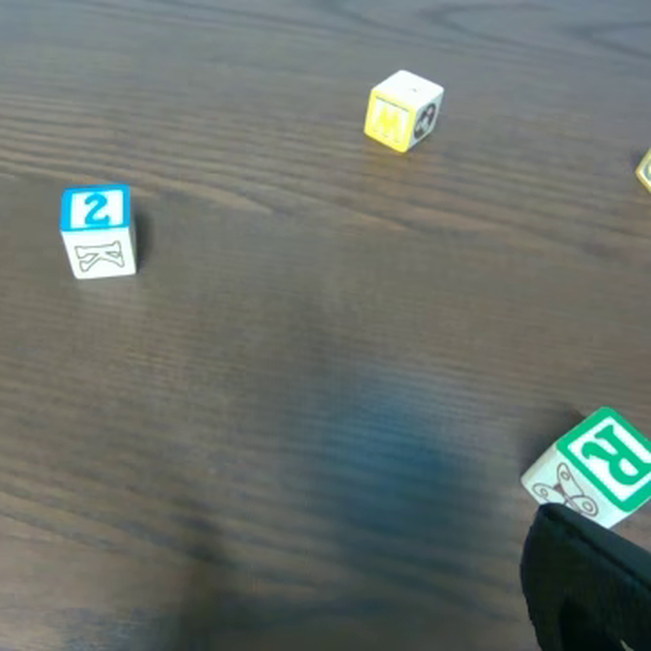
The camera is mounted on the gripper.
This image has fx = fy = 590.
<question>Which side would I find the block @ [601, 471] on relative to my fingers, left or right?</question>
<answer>Relative to the end effector, the block @ [601, 471] falls on the right.</answer>
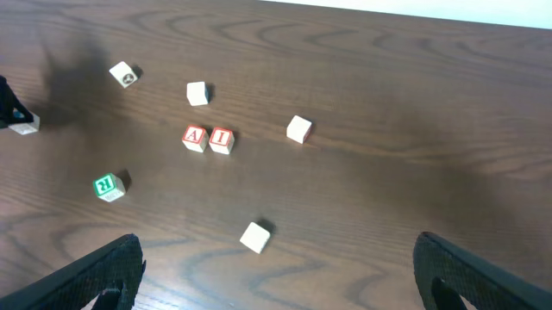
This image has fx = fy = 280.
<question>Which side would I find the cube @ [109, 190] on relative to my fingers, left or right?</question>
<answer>Relative to the end effector, the cube @ [109, 190] falls on the left.</answer>
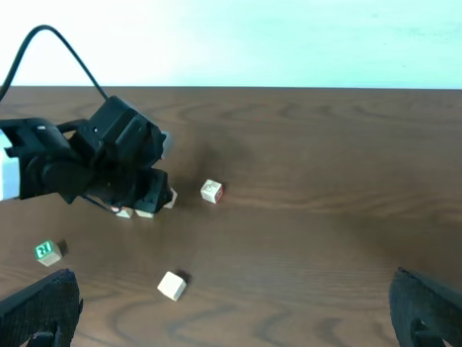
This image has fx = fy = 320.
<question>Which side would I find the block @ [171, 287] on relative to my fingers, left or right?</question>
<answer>Relative to the end effector, the block @ [171, 287] falls on the left.</answer>
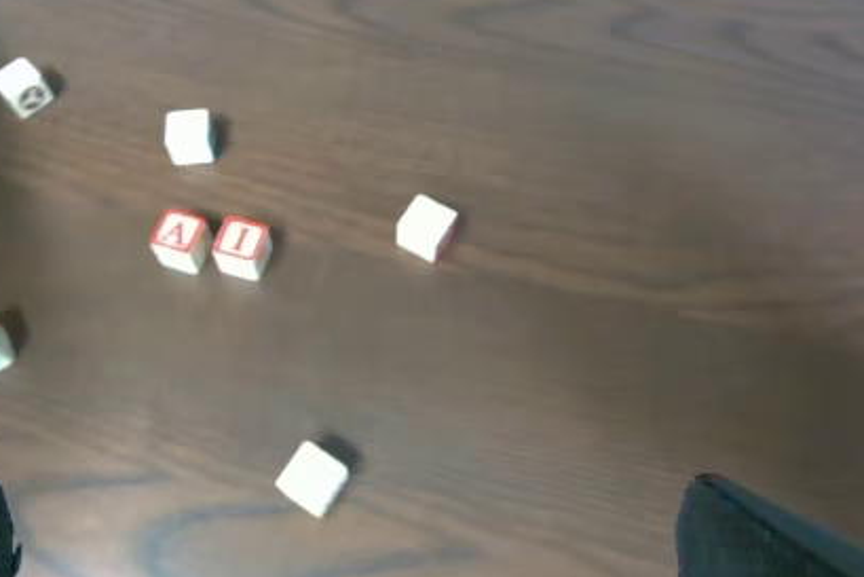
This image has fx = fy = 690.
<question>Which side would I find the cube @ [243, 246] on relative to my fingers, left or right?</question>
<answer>Relative to the end effector, the cube @ [243, 246] falls on the left.</answer>
